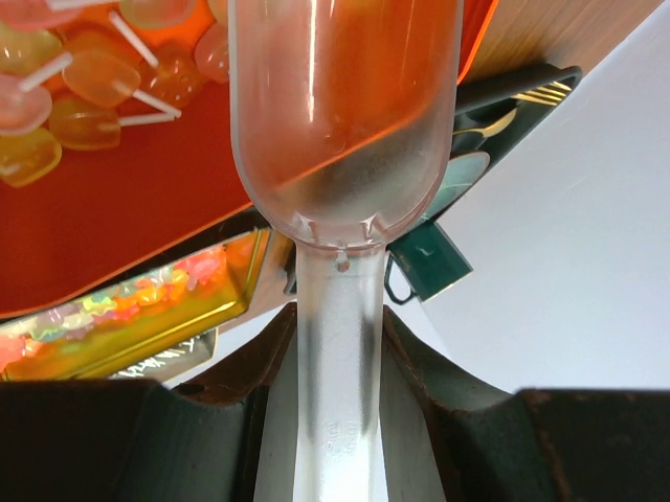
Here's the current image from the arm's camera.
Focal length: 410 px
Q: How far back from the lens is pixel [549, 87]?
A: about 32.5 cm
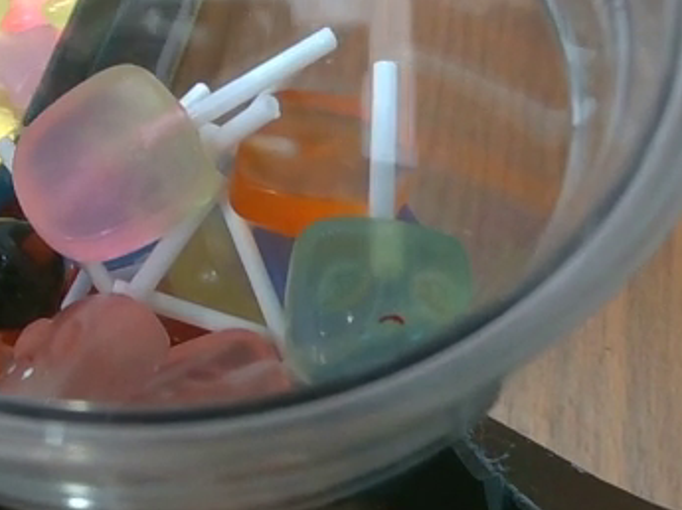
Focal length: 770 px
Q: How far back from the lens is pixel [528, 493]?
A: about 8.5 cm
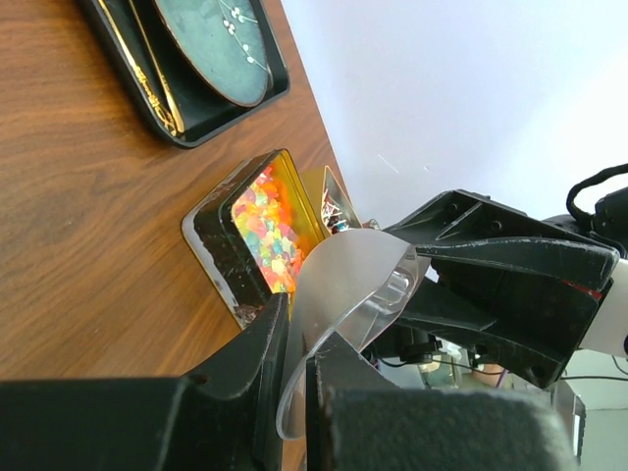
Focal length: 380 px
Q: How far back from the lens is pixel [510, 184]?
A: about 81.0 cm
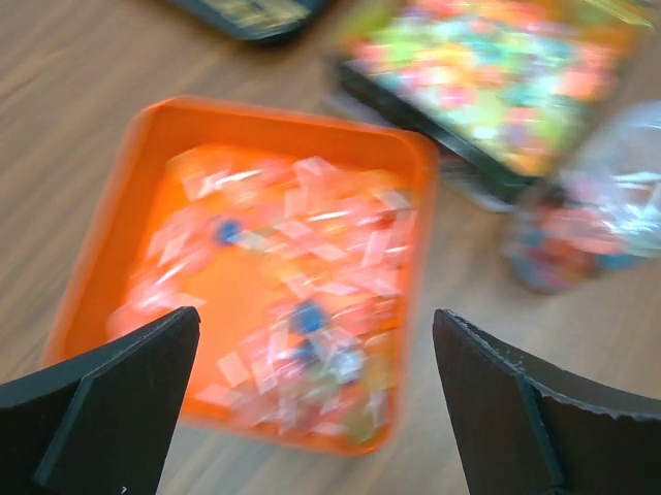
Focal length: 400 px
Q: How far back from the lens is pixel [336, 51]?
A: about 33.5 cm
